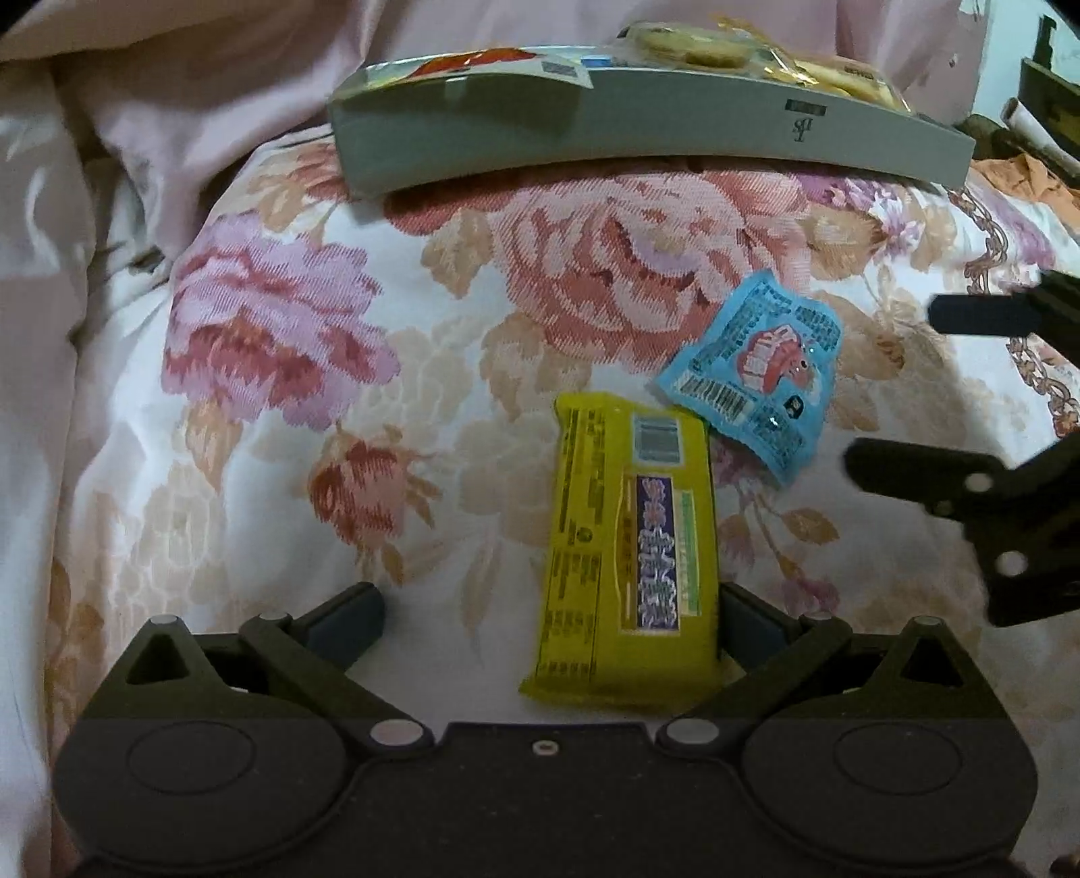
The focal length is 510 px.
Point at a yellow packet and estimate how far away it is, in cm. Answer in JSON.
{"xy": [628, 620], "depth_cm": 13.2}
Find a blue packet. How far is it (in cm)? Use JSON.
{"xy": [759, 376], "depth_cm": 18.0}
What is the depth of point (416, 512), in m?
0.16
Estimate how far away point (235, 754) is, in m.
0.05
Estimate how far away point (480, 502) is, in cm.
16.7
